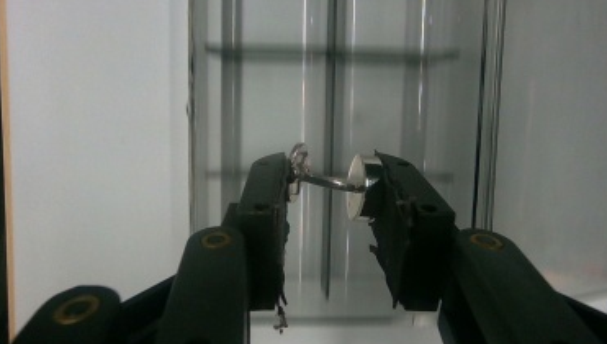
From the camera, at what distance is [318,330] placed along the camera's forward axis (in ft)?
0.663

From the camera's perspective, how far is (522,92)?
194mm

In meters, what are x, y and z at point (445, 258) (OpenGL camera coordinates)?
(0.030, -0.018, -0.075)

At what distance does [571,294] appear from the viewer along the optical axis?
0.209m

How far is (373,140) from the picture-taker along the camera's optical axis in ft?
0.634

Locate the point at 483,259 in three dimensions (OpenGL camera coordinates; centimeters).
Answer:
(3.3, -1.6, -6.6)

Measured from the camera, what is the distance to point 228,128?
188mm

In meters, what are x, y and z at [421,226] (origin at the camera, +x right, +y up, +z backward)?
(0.024, -0.011, -0.074)

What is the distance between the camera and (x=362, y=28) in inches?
7.34

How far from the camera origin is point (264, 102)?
18.8 centimetres

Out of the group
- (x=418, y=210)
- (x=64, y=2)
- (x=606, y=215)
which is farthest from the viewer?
(x=606, y=215)

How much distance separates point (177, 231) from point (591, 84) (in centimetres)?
23.8

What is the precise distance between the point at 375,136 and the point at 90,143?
152mm

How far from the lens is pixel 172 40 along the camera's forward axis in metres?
0.182

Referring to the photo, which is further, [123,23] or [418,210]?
[123,23]

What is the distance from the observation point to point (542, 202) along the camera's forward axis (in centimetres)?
20.1

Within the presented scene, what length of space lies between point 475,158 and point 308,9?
0.394ft

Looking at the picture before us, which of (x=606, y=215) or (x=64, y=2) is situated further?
(x=606, y=215)

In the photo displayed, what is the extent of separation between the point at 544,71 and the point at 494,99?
31 mm

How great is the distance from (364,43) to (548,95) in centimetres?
10.5

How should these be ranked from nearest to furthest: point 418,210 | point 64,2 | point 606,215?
point 418,210 < point 64,2 < point 606,215

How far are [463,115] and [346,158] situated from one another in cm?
6.8
